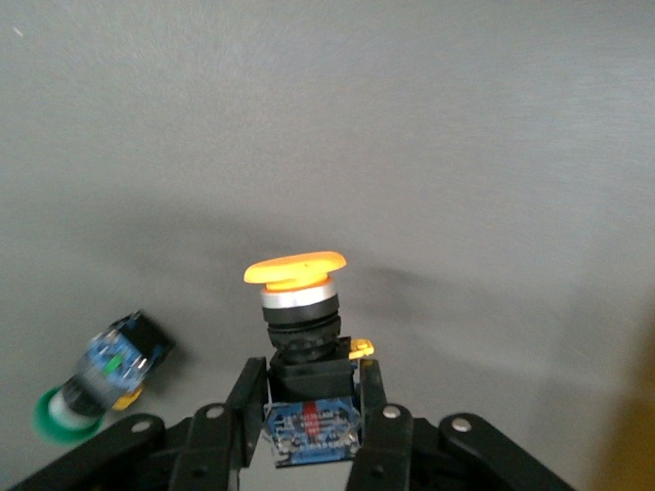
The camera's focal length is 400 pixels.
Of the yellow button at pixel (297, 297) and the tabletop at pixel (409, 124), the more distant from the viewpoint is the tabletop.
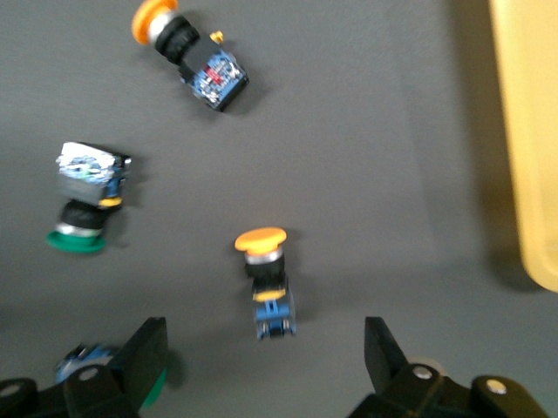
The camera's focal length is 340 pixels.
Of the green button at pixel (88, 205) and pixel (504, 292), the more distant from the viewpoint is pixel (504, 292).
